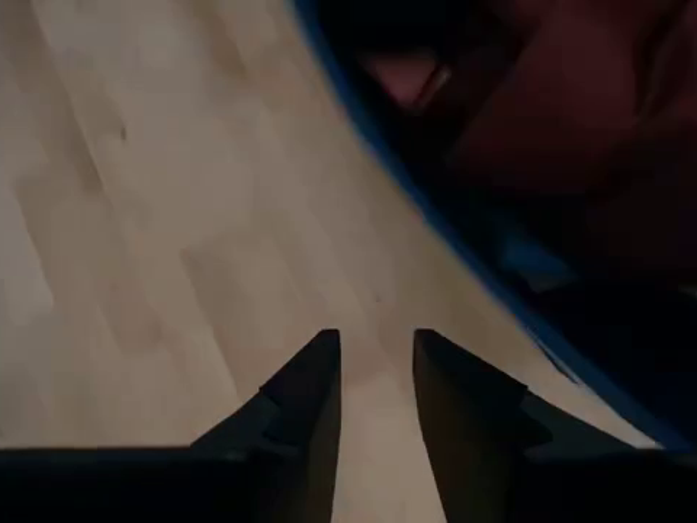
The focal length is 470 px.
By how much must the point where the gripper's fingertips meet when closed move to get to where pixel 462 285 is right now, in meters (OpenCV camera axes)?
(0.088, 0.001, 0.292)

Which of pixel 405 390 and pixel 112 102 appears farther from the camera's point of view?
pixel 112 102

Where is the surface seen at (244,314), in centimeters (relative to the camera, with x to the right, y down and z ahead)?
(-9.2, 4.7, 41.6)

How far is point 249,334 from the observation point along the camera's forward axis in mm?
413

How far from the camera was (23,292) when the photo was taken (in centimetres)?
43.9

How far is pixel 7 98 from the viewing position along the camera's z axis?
0.47 m

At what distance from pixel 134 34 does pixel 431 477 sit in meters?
0.50

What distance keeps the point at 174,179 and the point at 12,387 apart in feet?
0.81

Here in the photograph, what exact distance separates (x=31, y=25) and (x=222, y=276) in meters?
0.34

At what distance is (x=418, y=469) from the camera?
0.39m

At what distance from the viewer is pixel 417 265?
40.7 centimetres

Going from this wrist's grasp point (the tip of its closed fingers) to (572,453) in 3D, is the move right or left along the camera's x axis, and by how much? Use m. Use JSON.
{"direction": "right", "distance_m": 0.018}

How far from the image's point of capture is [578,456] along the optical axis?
50 mm

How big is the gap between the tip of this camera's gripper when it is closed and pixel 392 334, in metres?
0.30

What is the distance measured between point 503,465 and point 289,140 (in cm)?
40.1

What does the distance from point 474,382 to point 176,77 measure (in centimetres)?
46.3

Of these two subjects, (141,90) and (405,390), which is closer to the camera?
(405,390)

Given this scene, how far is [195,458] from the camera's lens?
0.04 m

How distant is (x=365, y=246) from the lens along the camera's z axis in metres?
0.41

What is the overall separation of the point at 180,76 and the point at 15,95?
178mm

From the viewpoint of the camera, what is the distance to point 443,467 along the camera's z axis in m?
0.09

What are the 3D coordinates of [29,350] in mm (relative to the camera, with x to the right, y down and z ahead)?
(-300, 84, 431)

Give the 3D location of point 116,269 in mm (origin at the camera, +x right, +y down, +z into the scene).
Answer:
(-216, 8, 433)

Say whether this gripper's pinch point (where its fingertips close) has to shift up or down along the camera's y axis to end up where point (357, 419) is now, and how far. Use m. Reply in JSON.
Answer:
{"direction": "down", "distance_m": 0.113}
